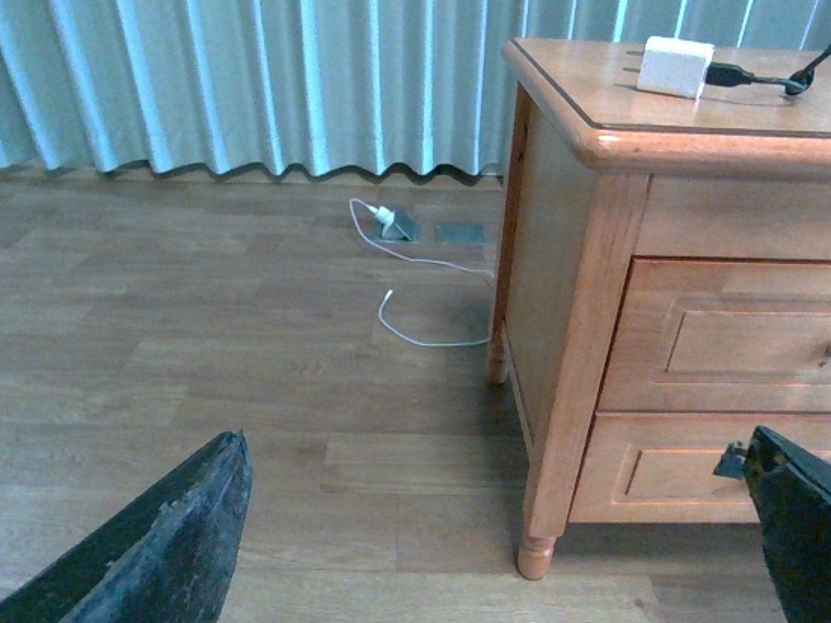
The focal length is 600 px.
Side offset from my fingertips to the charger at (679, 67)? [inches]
right by 7.0 inches
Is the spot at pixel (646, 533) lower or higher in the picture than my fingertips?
lower
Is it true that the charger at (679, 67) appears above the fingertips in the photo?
yes
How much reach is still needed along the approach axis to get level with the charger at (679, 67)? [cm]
approx. 40.6 centimeters
